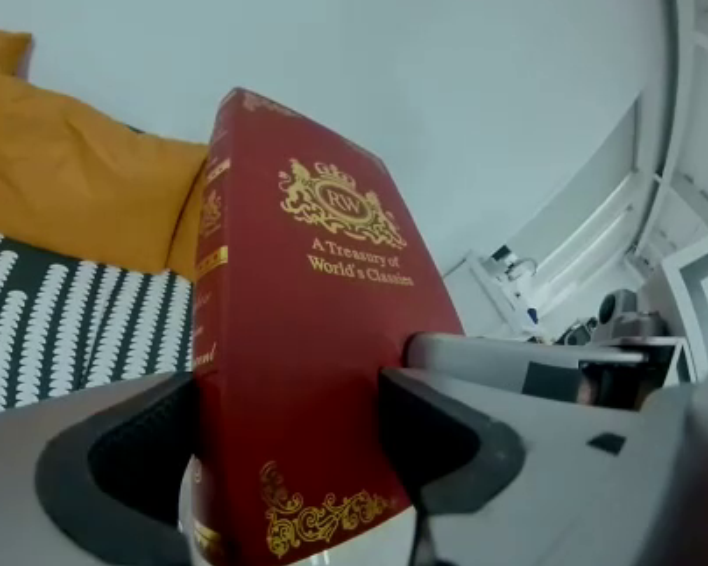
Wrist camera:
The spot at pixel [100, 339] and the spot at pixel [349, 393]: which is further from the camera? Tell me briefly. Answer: The more distant is the spot at pixel [100, 339].
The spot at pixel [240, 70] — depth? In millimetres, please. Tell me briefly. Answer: About 458 mm from the camera.
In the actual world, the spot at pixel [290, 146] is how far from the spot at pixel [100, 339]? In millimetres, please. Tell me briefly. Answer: Roughly 587 mm.
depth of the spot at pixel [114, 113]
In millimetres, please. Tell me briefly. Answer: The spot at pixel [114, 113] sits about 385 mm away.
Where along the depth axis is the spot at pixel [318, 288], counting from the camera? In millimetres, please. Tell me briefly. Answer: Looks like 107 mm.
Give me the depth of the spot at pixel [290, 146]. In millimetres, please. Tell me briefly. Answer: I'd estimate 126 mm.
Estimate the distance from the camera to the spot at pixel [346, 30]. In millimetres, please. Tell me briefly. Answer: The camera is 473 mm from the spot at pixel [346, 30].
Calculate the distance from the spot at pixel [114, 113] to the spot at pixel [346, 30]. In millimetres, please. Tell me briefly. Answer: Looks like 611 mm.
